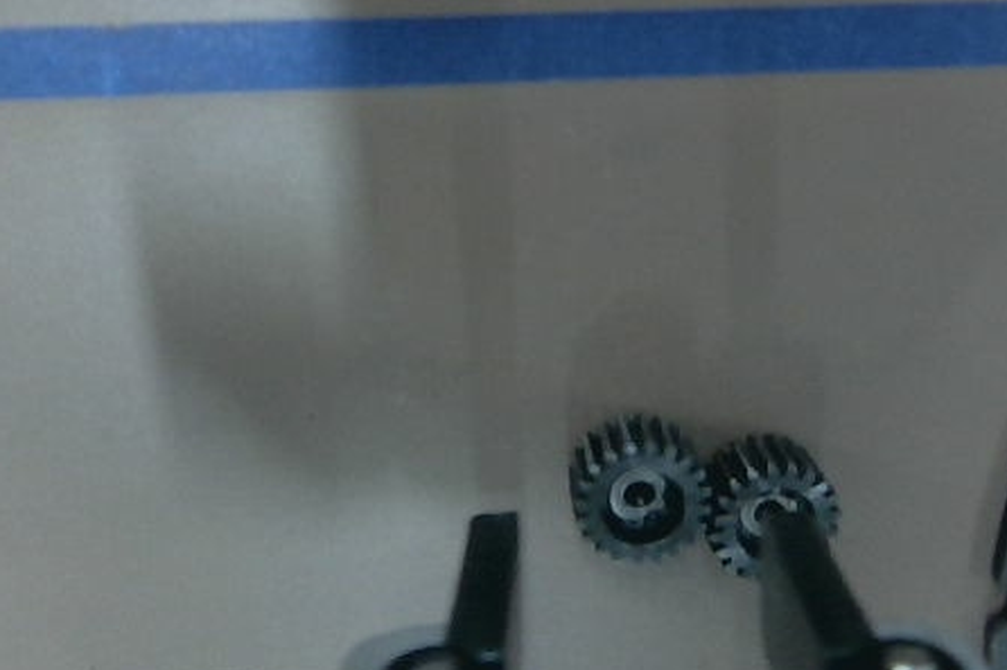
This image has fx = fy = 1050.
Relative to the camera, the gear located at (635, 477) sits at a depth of 182 mm.
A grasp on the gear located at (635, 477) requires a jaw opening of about 23 mm.
